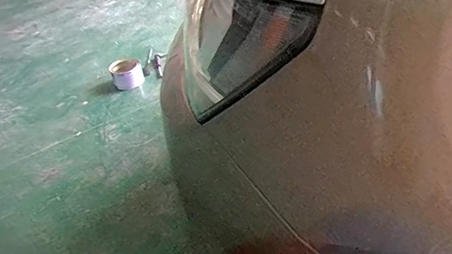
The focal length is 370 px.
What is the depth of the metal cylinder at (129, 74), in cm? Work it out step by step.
Opposite edges: (108, 70), (143, 71)
Physical span ≈ 15.7 cm
Span in the image = √((143 − 108)² + (71 − 70)²) = 35 px
Distance from the camera = focal length × physical span ÷ span in the image = 370 × 15.7 ÷ 35 = 166.0 cm
